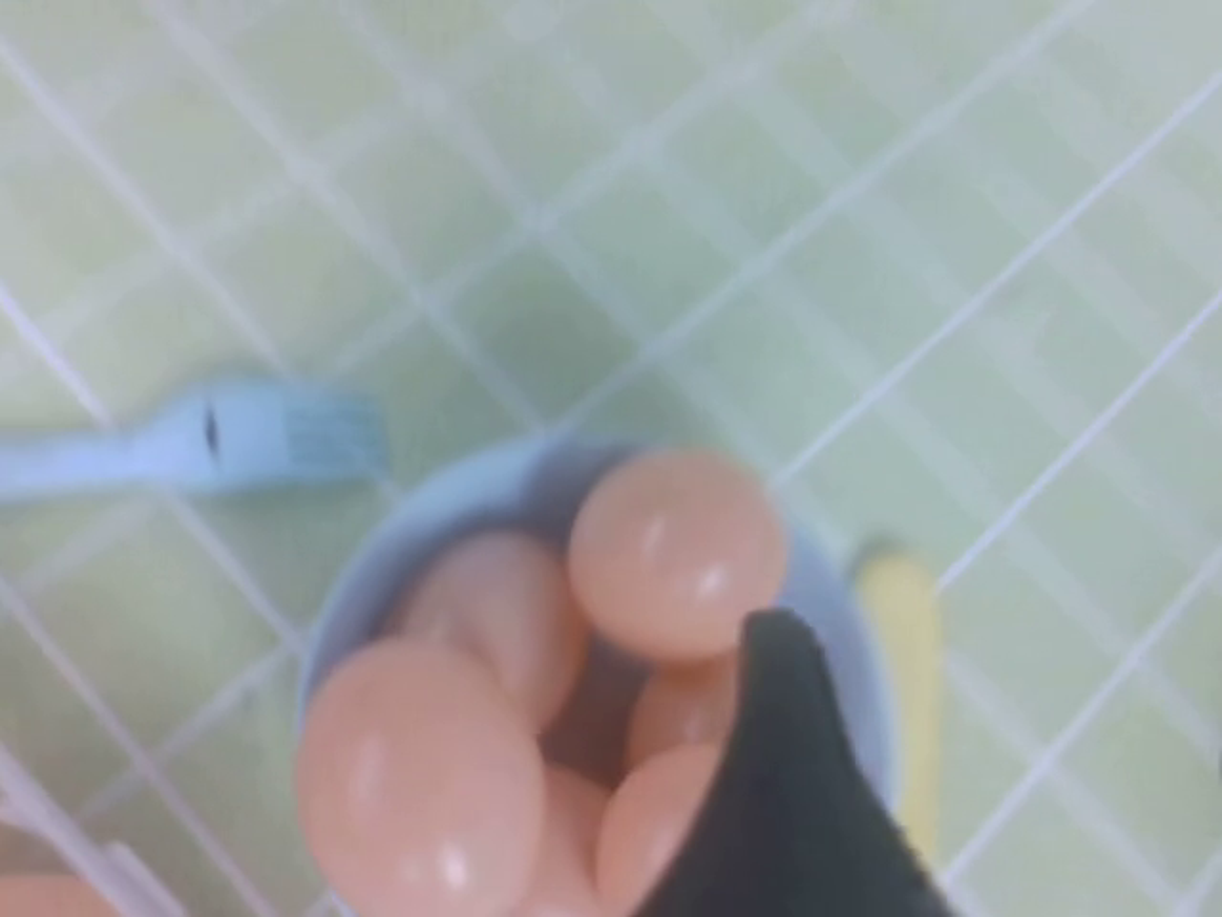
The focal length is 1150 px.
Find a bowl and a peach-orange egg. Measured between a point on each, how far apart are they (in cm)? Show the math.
Bowl: pixel (531, 482), depth: about 25.5 cm
Peach-orange egg: pixel (417, 755), depth: about 20.3 cm
Gap across the image: about 5.0 cm
Depth gap = 25.5 - 20.3 = 5.2 cm
Distance = sqrt(gap across the image^2 + depth gap^2) = sqrt(5.0^2 + 5.2^2) = 7.2 cm
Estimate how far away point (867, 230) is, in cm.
34.7
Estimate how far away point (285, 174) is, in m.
0.321
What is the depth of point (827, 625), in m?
0.259
